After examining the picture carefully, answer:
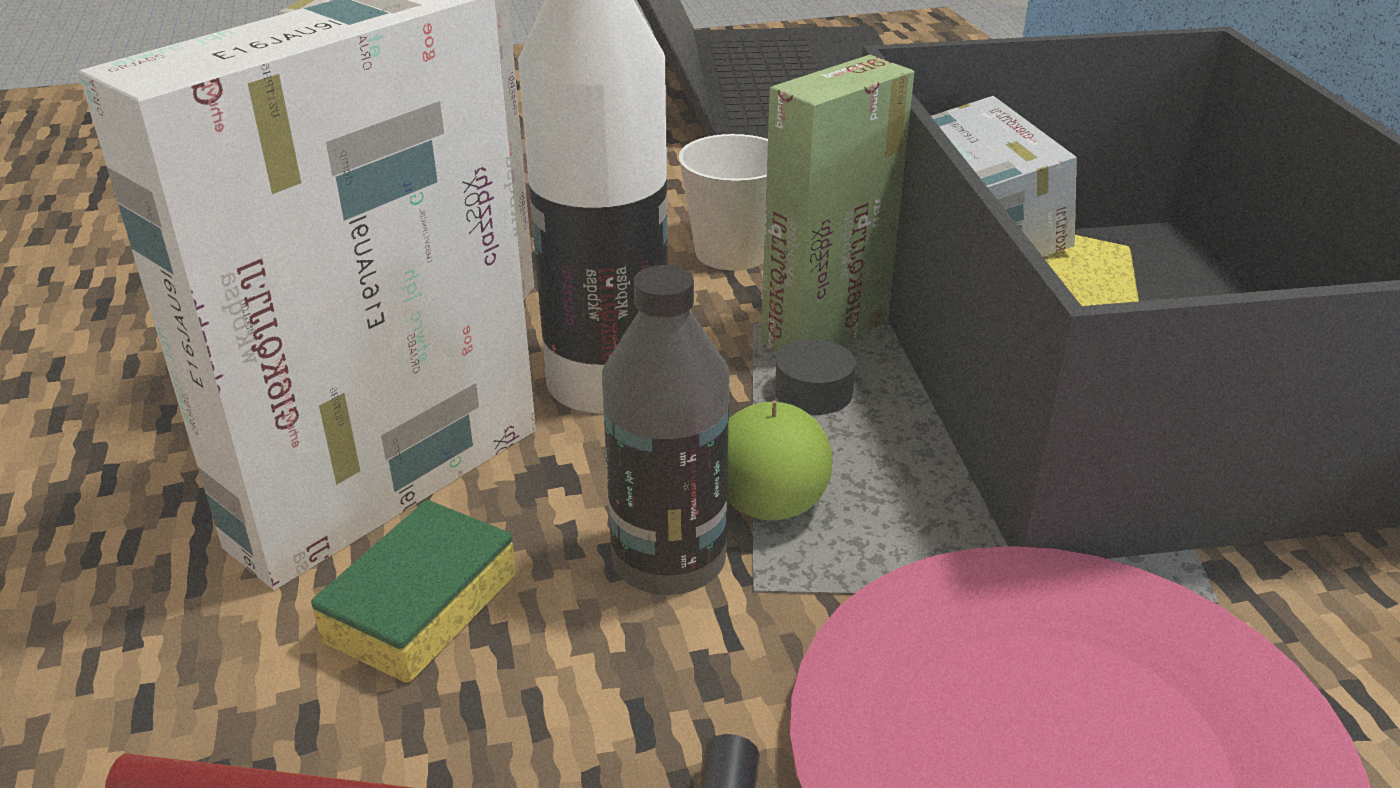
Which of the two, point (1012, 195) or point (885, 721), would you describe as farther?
point (1012, 195)

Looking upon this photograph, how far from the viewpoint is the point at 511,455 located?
0.79 m

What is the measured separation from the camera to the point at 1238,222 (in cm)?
95.9

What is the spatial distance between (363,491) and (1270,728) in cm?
50.1

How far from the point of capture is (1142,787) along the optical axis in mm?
572

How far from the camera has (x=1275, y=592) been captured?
2.254 feet

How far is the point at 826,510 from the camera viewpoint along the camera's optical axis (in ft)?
2.43

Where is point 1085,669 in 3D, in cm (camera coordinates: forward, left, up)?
(63.2, -20.1, -14.4)

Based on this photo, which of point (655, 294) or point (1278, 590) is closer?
point (655, 294)

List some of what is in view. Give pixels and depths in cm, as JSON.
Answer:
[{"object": "cup", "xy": [726, 201], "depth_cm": 94.4}, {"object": "box", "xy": [326, 261], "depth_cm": 62.7}]

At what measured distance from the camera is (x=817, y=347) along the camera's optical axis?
843 millimetres

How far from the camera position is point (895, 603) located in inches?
25.89

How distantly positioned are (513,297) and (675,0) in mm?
727

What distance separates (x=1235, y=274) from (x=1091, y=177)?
0.14 meters

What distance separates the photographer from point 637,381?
61.3 centimetres

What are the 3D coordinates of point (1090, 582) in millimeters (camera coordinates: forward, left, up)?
(671, -216, -104)

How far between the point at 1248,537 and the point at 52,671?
67.1 cm

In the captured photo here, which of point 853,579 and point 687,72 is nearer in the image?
point 853,579
